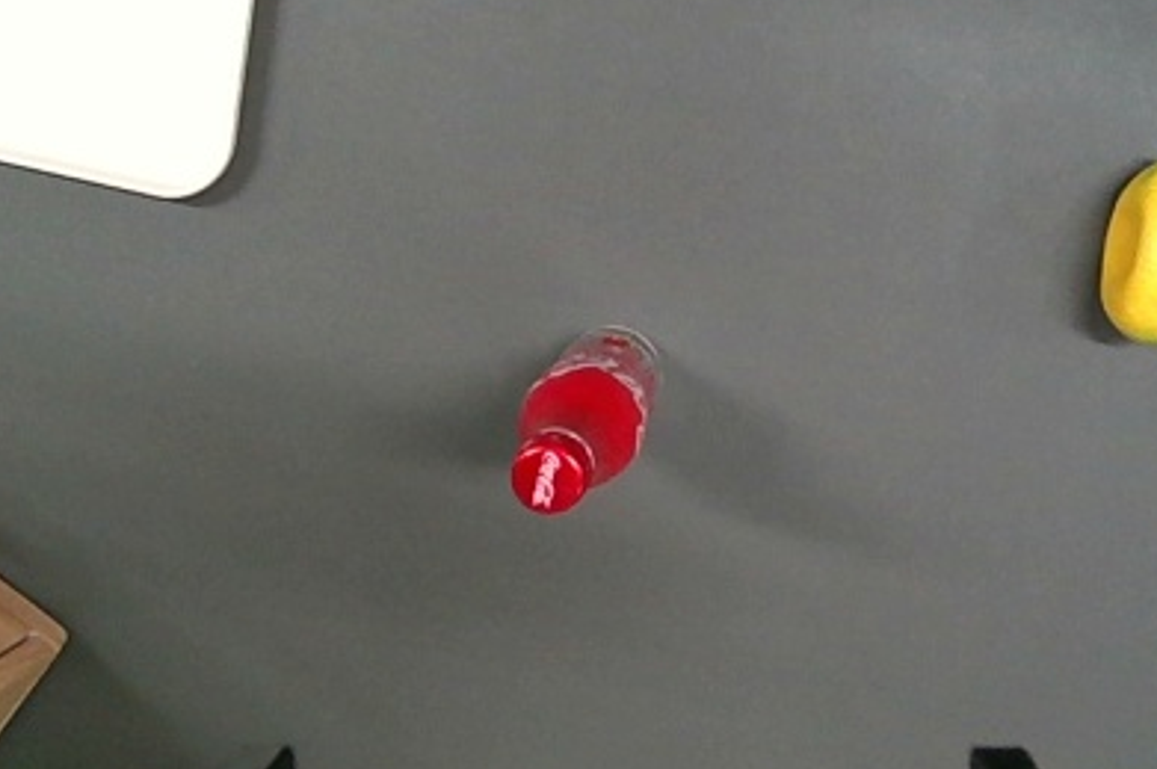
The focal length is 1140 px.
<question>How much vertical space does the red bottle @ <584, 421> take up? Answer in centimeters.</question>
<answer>19.1cm</answer>
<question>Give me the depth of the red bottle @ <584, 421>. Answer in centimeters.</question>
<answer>43.8cm</answer>
